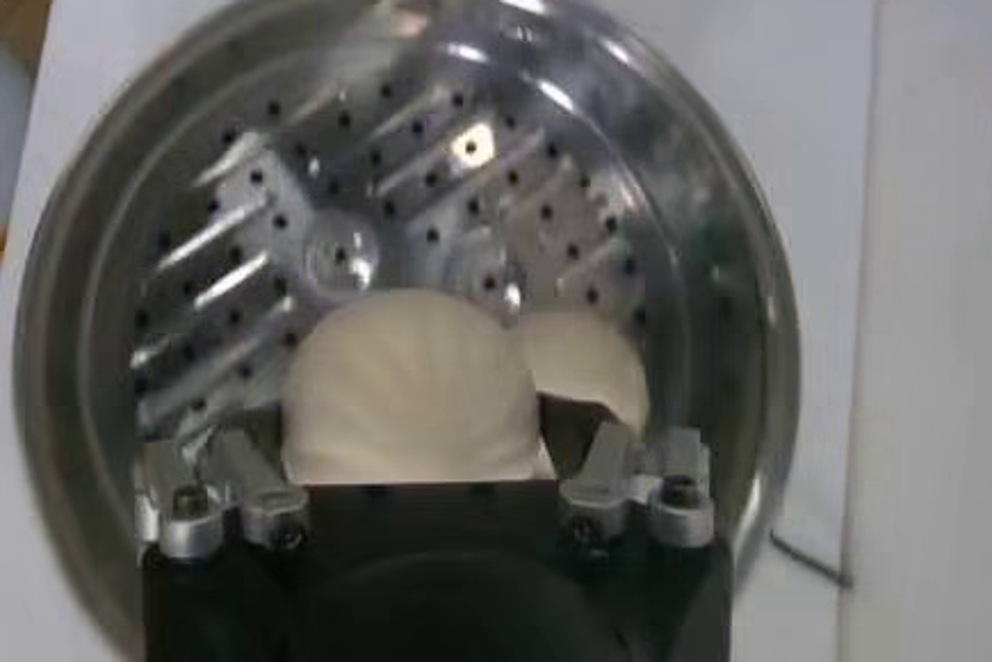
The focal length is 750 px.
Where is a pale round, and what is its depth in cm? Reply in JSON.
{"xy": [584, 364], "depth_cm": 31.4}
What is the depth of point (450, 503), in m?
0.160
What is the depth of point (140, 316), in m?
0.337
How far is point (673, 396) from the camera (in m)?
0.341
